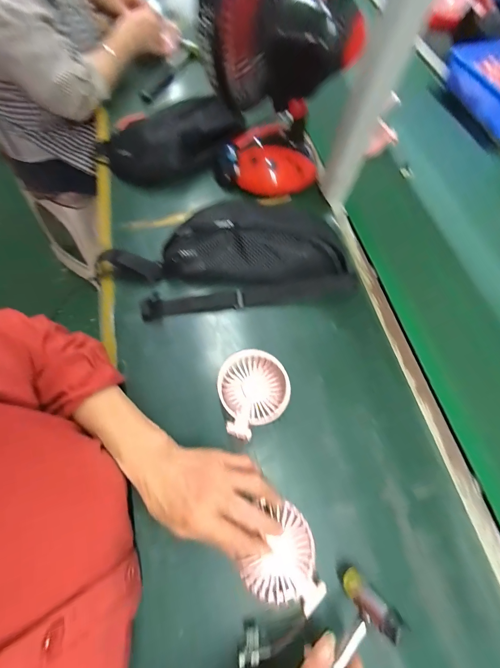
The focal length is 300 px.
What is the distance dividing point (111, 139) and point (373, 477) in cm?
71.0

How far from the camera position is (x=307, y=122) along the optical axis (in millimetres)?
465

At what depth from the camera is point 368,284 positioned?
48.4cm

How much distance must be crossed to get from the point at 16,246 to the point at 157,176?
115.7cm

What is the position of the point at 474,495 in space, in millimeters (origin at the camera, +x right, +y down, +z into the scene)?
(270, 193, 381)

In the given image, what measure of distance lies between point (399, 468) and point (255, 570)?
20.2 centimetres

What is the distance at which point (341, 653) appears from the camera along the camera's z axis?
0.916 feet

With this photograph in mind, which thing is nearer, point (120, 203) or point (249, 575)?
point (249, 575)

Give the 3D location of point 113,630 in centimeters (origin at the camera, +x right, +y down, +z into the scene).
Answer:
(-11.3, 24.3, 24.8)

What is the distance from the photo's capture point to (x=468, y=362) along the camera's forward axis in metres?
0.699

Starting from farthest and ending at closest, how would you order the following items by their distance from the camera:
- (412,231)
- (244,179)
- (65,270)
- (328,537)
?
(65,270) → (412,231) → (244,179) → (328,537)

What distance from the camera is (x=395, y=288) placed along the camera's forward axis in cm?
70.7

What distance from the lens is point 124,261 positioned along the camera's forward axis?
0.447 meters

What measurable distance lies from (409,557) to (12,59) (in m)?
0.978

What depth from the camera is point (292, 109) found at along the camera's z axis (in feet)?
1.515

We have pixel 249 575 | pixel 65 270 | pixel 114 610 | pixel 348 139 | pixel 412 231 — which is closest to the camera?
pixel 114 610

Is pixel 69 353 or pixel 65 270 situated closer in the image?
pixel 69 353

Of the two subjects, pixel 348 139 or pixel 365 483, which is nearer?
pixel 365 483

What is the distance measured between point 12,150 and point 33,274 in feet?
2.560

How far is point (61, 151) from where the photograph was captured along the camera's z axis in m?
0.701

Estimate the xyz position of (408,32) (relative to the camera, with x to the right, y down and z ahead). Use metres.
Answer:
(0.172, -0.330, 0.320)

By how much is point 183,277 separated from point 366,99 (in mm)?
342

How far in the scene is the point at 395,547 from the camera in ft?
1.138
